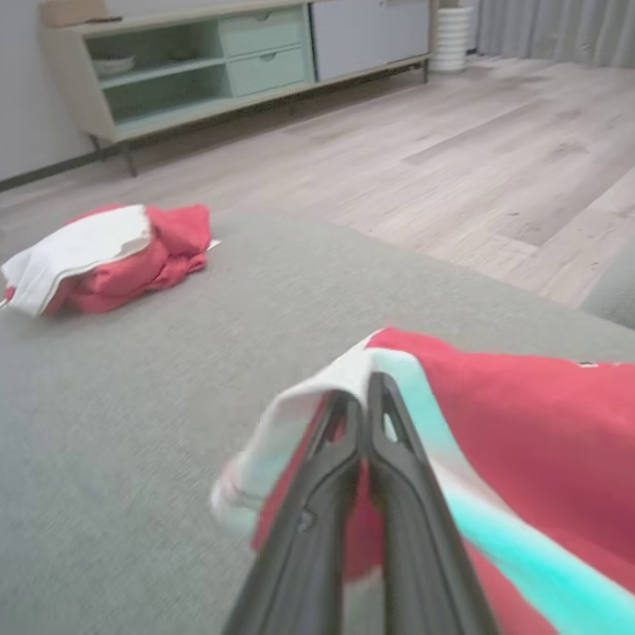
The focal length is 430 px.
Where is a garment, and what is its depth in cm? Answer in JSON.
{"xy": [125, 258], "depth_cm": 36.7}
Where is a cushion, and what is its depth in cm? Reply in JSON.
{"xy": [27, 452], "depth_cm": 26.8}
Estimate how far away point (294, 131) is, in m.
2.058
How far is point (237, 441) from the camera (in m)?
0.255
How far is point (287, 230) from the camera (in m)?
0.492
